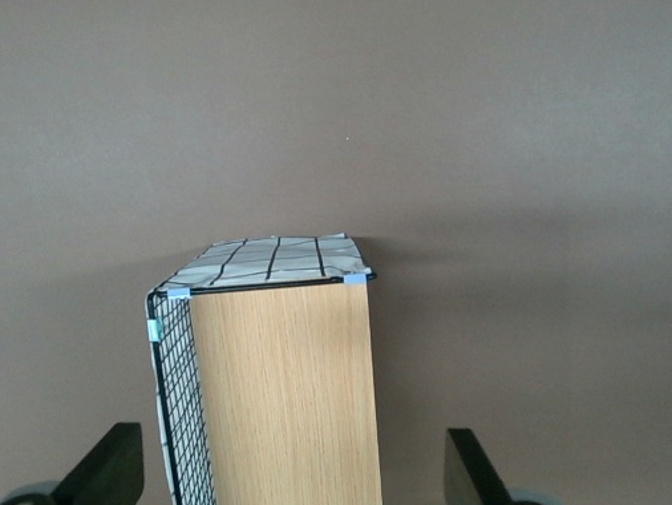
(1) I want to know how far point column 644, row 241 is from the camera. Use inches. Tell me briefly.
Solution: Looks like 22.5 in.
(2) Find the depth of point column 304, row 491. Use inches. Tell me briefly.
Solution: 15.9 in or so.
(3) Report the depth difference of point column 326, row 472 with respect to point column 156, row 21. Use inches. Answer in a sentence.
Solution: My estimate is -4.5 in.
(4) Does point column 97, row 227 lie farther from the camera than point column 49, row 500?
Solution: yep
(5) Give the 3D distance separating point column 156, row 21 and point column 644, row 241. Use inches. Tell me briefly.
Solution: Close to 22.4 in.
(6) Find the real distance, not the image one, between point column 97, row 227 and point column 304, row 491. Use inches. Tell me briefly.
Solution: Close to 13.4 in.
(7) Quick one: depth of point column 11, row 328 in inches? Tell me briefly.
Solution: Approximately 21.6 in.
